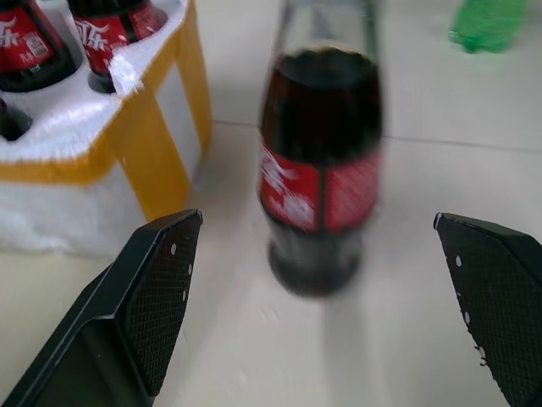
| the loose bottle @ column 319, row 170 z-depth | 12.6 cm. |
| camera depth of the spot at pixel column 295, row 379 | 17.9 cm. |
| camera range to the spot at pixel column 122, row 381 | 6.1 cm. |
